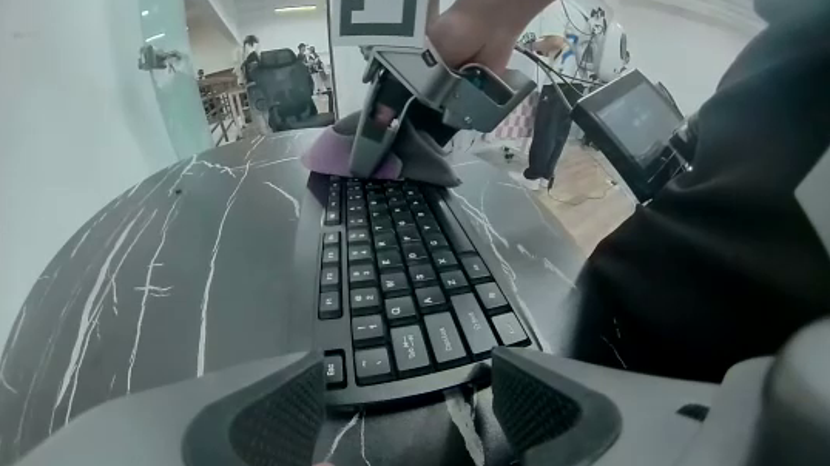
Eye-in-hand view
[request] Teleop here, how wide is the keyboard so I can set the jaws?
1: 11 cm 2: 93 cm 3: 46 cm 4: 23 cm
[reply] 1
